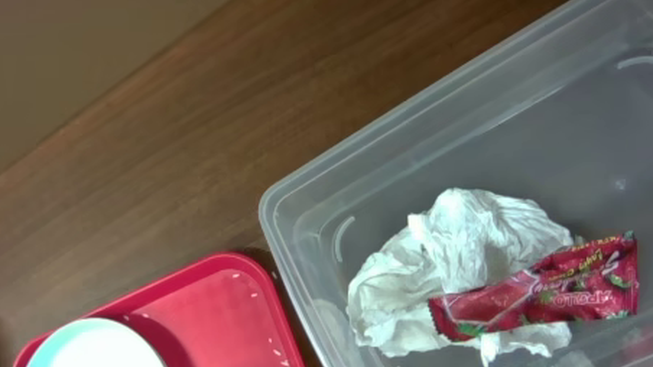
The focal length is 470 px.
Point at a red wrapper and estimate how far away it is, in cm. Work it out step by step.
Pixel: (542, 295)
Endpoints: (430, 310), (637, 272)
Size in the image = √((637 - 430)² + (310 - 272)²) = 210 px
Actual size ≈ 13.3 cm
Depth = focal length × actual size / size in the image = 470 × 13.3 / 210 = 29.8 cm
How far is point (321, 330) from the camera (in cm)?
28.7
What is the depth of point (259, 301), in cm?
40.2
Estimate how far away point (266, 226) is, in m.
0.304
